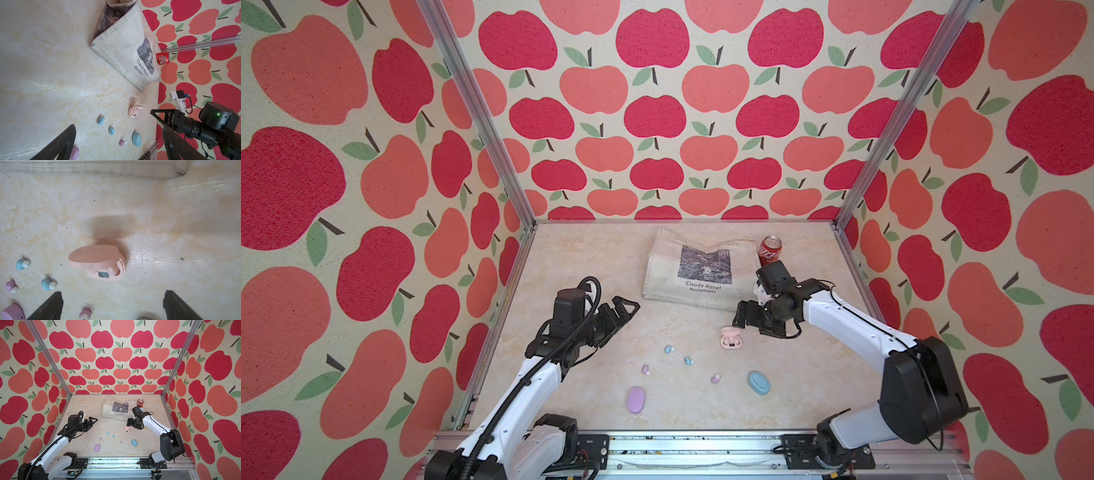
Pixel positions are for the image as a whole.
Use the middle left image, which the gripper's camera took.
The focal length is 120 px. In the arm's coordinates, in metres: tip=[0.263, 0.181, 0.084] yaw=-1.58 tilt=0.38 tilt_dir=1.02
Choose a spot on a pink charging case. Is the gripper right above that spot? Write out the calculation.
Pink charging case: at (99, 263)
Spot straight below the gripper: (131, 254)
Offset right in the picture ~ -0.022 m
Offset up in the picture ~ 0.012 m, after correcting for the viewing angle (in raw pixels, the point is below the landing spot)
Picture right, in the arm's axes = (cos(yaw), sin(yaw)) = (cos(-1.58), sin(-1.58)) = (-0.009, -1.000)
Picture up, in the arm's axes = (-sin(yaw), cos(yaw)) = (1.000, -0.009)
Move = offset right * picture right + offset up * picture up = -0.022 * (-0.009, -1.000) + 0.012 * (1.000, -0.009) = (0.012, 0.022) m
Target = tip + move = (0.263, 0.181) + (0.012, 0.022) = (0.275, 0.203) m
Distance to move = sqrt(0.012**2 + 0.022**2) = 0.025 m
Lined up (within 0.02 m)? 0.025 >= 0.02, so no
